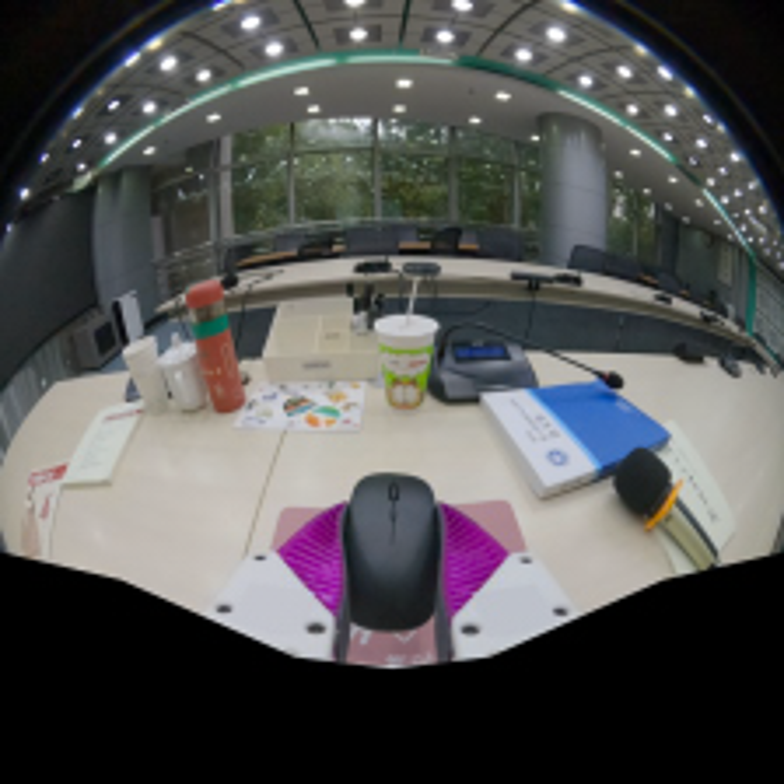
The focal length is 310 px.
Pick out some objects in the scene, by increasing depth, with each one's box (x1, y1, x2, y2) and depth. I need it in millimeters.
1. red mouse pad: [273, 500, 525, 668]; 301 mm
2. blue and white book: [480, 382, 668, 497]; 369 mm
3. green and white cup: [374, 315, 438, 410]; 410 mm
4. white bottle: [158, 332, 206, 413]; 421 mm
5. red bottle: [186, 280, 245, 413]; 427 mm
6. black conference microphone: [438, 322, 623, 388]; 452 mm
7. colorful sticker sheet: [234, 382, 364, 434]; 491 mm
8. beige storage box: [262, 298, 378, 382]; 575 mm

